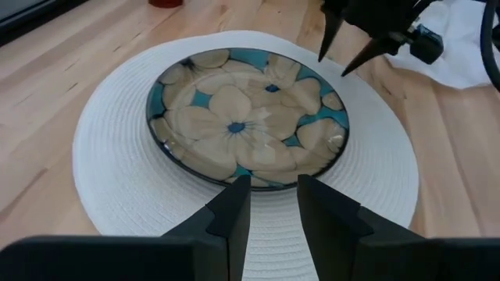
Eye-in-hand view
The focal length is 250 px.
forward end effector travel left to the round white woven placemat near column 117, row 156 (centimeters):
12.2
the round white woven placemat near column 117, row 156 offset from gripper (L/R) (centimeters; use signs: + is left):
+13.8
